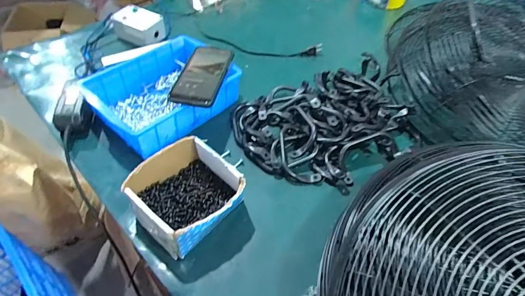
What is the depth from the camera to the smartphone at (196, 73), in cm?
59.1
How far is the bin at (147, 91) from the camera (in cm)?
62.6
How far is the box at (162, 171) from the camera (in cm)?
47.0
